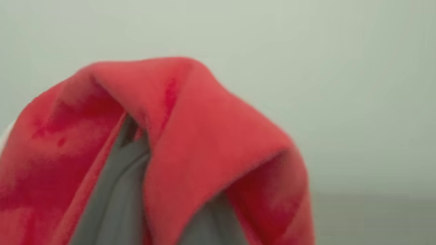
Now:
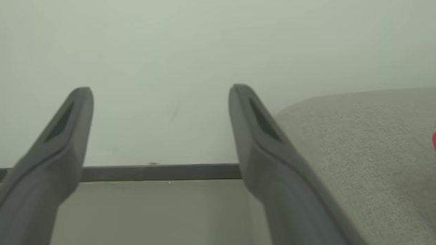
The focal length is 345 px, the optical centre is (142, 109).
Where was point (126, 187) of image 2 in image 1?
hidden
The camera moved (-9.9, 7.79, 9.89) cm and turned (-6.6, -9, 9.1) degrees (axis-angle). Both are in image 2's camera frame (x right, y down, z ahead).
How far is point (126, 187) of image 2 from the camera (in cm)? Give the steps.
Same point in image 1: hidden, so can't triangulate
Depth by eye: about 92.8 cm
